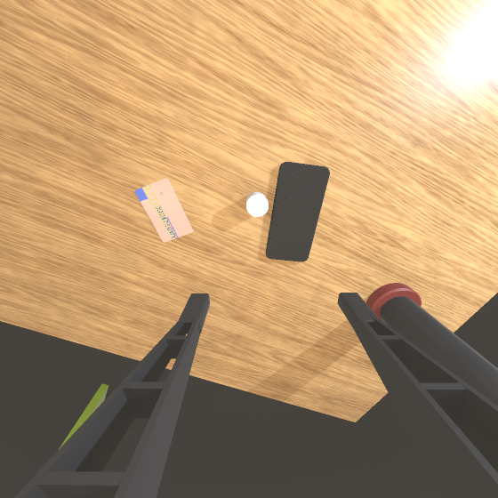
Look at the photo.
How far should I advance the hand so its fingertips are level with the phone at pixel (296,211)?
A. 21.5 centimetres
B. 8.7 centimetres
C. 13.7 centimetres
A
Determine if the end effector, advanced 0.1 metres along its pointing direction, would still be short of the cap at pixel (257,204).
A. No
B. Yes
B
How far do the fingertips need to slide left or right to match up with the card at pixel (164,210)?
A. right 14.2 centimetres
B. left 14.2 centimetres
B
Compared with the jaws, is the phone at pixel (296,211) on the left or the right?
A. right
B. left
A
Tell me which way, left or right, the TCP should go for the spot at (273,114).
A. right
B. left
A
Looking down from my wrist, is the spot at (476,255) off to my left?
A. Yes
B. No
B
